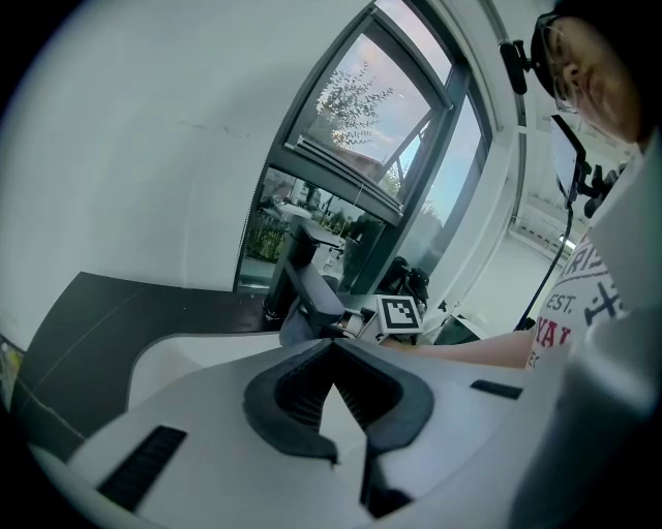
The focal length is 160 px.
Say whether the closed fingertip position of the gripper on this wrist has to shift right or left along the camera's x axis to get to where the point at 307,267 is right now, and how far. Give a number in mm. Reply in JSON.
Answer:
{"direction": "left", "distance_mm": 44}

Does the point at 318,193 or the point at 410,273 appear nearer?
the point at 318,193

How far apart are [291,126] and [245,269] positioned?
2.276 ft

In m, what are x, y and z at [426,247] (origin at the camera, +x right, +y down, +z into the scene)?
(0.915, -0.153, 1.367)

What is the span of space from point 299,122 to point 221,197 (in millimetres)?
407

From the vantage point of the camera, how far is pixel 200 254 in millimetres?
235

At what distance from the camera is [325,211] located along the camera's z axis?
0.738 meters

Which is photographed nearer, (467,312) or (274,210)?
(274,210)

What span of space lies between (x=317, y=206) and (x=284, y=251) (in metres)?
0.529

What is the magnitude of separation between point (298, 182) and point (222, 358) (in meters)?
0.627

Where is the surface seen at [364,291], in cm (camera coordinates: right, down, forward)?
(22.3, 19.5, 103.5)

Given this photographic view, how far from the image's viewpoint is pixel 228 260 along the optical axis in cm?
27.0

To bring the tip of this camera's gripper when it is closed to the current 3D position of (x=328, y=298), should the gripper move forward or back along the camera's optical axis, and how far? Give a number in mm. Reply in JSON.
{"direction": "forward", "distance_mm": 81}

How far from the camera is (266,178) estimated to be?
53.3 cm

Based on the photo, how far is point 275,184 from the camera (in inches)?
22.28

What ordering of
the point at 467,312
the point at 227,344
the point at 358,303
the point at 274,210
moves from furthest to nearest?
the point at 467,312 → the point at 274,210 → the point at 358,303 → the point at 227,344

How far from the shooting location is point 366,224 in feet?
2.990

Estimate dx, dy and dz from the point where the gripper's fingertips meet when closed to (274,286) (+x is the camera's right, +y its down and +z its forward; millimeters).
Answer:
(-106, -13, 148)

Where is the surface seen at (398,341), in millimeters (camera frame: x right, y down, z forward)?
(95, 111, 197)

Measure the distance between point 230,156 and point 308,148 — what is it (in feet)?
1.188

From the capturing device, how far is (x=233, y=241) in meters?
0.258

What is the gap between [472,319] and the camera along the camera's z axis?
2818 mm

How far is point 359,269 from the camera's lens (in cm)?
107.0

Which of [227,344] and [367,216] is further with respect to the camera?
[367,216]

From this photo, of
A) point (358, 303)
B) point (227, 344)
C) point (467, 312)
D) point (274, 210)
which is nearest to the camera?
point (227, 344)

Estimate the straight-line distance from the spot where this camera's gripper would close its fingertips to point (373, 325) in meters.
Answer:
0.111

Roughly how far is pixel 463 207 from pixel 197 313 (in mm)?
1869
